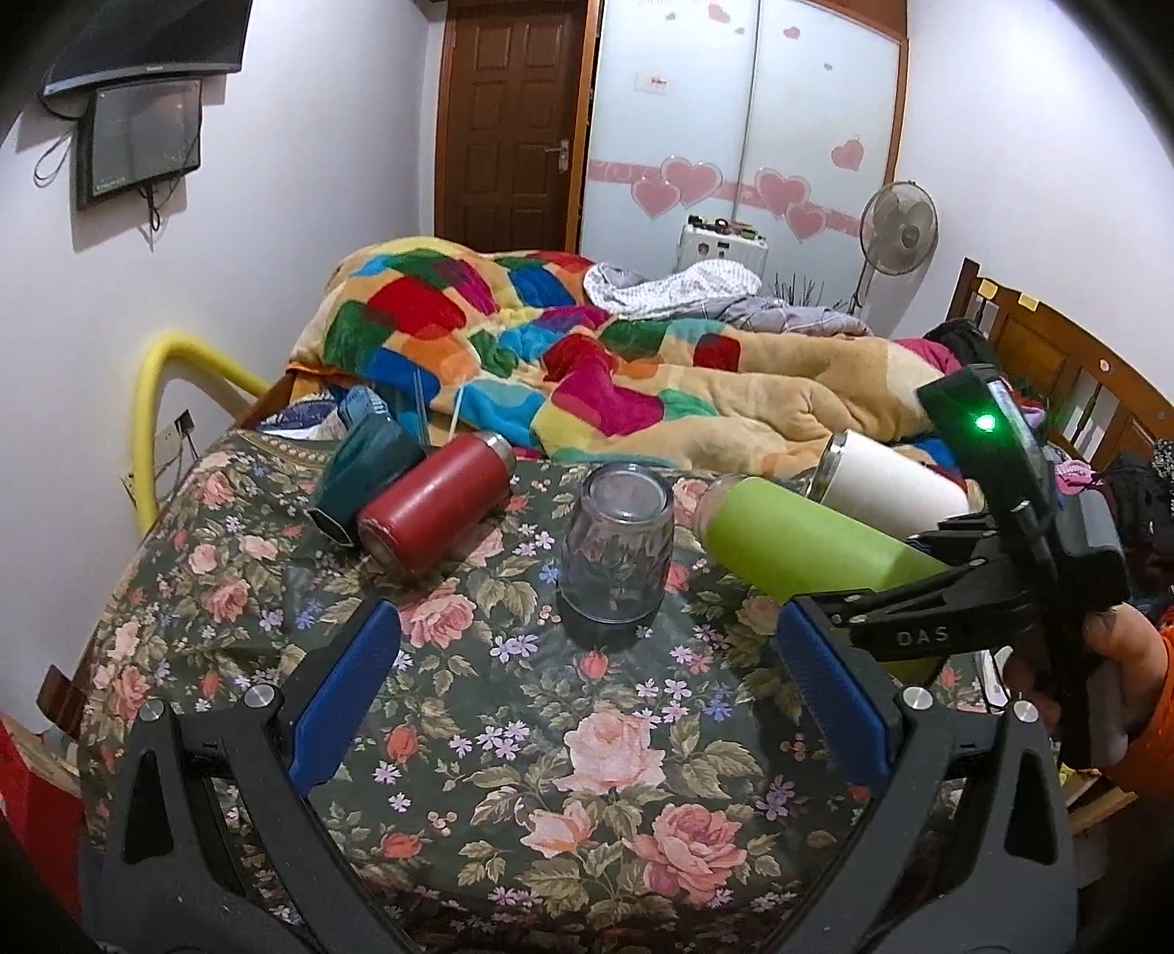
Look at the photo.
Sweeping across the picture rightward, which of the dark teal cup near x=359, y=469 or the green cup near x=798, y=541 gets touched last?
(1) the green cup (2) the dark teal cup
(1)
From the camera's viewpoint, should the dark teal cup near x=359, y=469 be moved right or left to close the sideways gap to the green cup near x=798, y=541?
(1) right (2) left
(1)
